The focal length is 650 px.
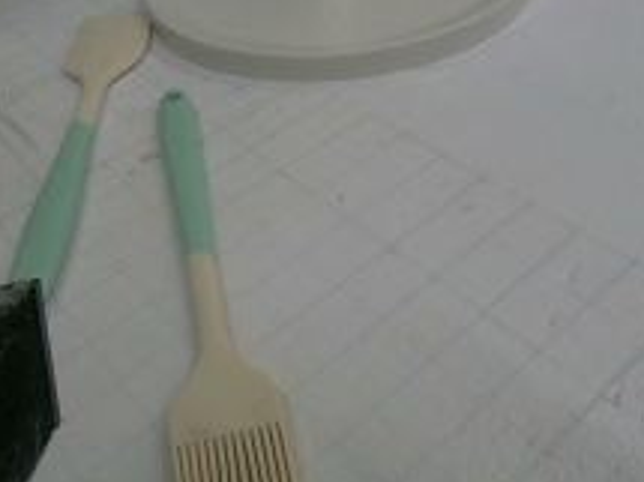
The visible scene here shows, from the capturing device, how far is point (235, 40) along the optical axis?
30.3 cm

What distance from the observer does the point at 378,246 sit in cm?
21.9

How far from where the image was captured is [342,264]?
0.215 metres

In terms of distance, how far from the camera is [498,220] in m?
0.224

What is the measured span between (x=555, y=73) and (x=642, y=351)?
14.0cm

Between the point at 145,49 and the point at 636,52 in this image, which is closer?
the point at 636,52

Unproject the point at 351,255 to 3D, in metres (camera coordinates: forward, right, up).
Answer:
(0.218, 0.010, -0.005)

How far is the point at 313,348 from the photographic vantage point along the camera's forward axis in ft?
0.631

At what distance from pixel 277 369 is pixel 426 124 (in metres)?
0.126

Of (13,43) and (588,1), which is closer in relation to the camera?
(588,1)

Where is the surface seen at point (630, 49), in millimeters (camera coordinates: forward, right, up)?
(289, 131, 81)

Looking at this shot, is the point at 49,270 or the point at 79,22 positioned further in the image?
the point at 79,22

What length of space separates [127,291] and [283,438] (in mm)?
81

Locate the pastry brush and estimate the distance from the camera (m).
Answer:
(214,369), 0.182 m

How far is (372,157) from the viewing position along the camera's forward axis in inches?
9.93

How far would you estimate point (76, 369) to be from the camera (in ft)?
0.634

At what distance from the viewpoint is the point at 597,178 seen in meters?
0.234

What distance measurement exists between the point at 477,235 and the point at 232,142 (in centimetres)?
10.7
